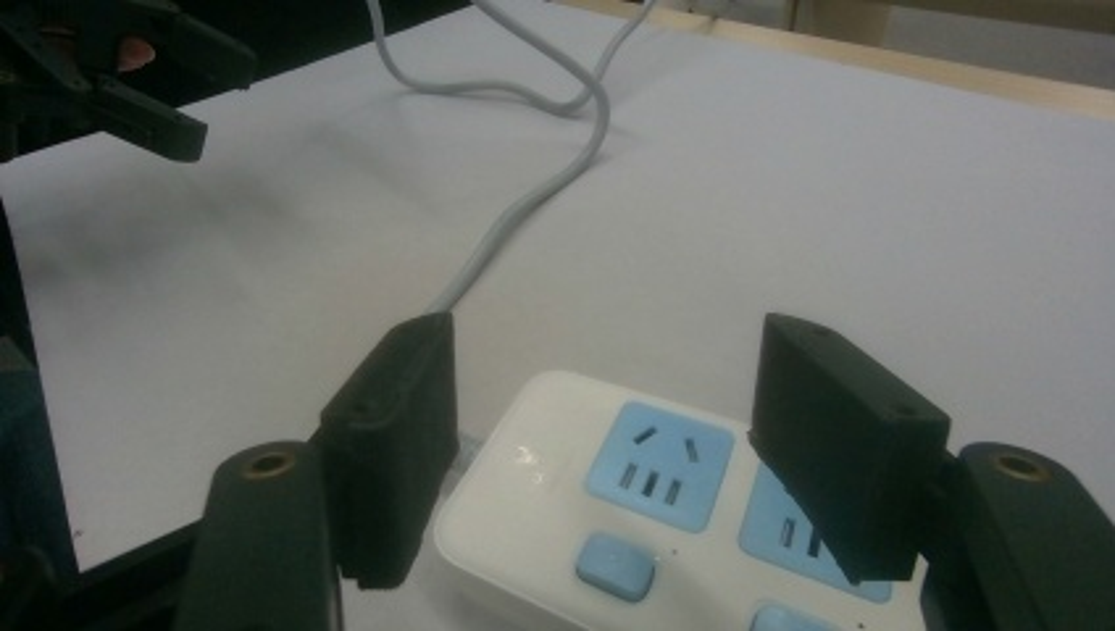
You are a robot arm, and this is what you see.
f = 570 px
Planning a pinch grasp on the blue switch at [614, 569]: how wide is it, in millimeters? About 12 mm, judging by the image.
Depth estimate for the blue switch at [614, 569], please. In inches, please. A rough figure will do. Estimated at 5 in.
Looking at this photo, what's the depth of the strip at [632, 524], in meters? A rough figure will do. I'd say 0.14 m.
